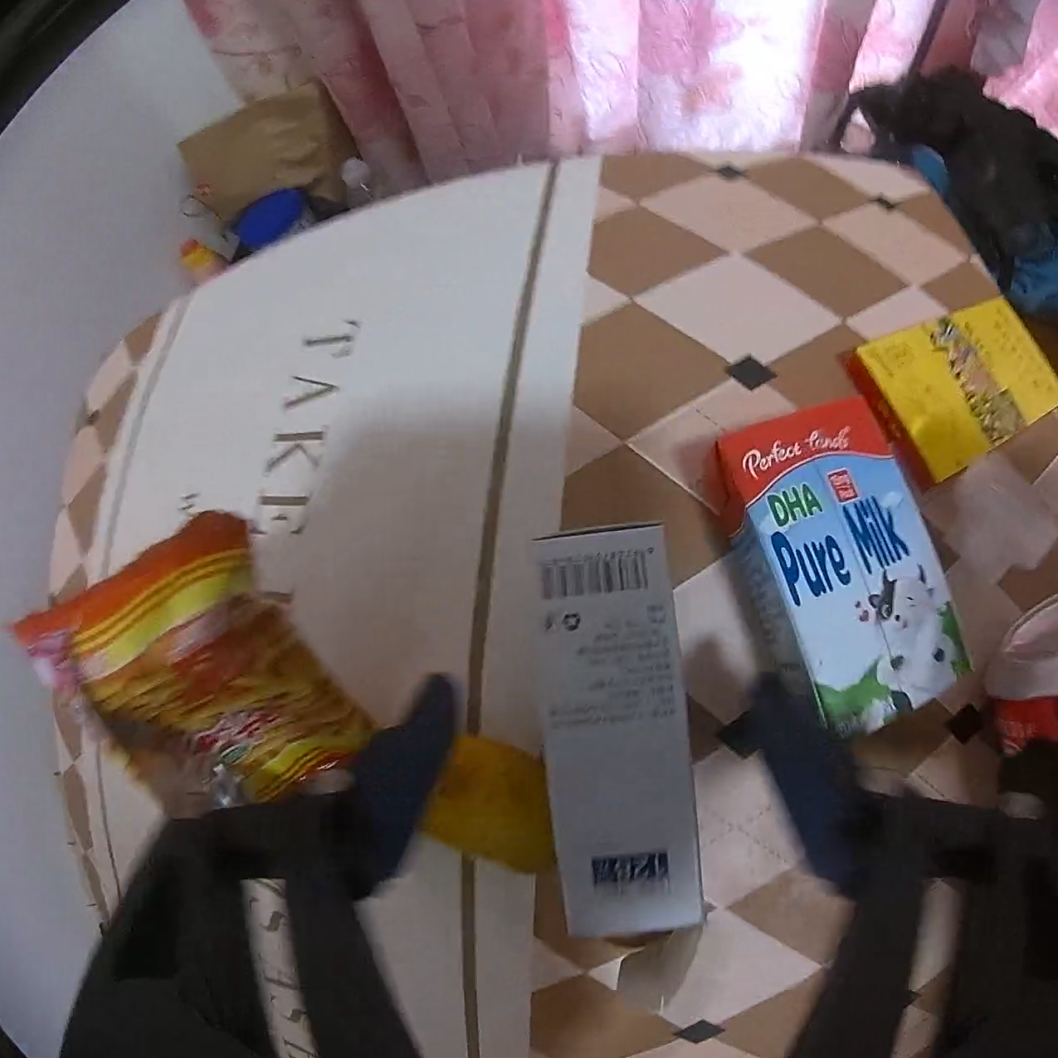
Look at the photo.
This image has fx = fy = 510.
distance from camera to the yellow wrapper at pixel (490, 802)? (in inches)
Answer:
4.4 in
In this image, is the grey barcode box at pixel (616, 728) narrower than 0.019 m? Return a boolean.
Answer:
False
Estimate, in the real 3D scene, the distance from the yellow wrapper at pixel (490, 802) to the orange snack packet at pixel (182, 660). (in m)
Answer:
0.079 m
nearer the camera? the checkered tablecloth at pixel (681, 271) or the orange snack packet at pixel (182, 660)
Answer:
The orange snack packet
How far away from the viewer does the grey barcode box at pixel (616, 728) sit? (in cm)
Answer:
9.9 cm
